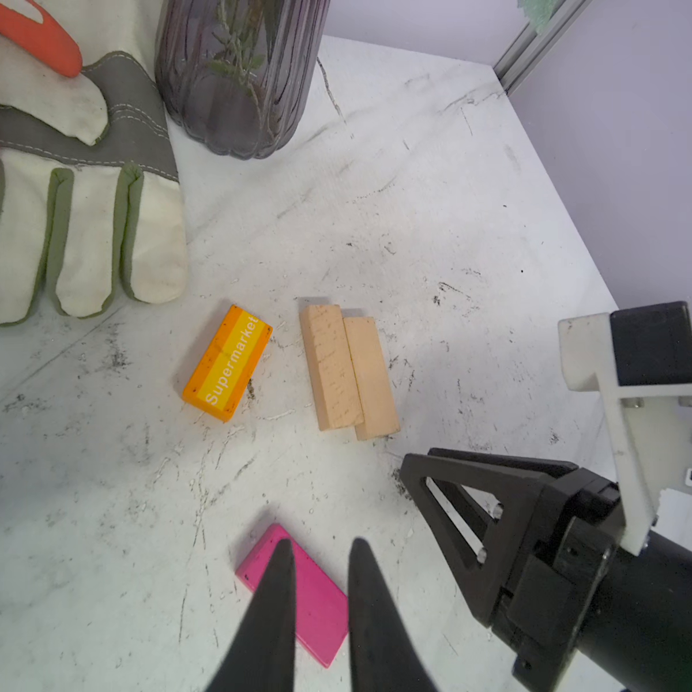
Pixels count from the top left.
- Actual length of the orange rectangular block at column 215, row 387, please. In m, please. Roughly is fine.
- 0.06 meters
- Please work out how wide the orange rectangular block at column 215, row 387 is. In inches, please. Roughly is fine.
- 1 inch
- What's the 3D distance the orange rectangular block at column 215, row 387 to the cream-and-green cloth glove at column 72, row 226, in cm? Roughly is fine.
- 11 centimeters
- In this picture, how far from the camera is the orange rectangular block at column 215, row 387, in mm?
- 211 millimeters
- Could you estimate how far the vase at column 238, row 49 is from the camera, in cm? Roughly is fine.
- 23 centimeters
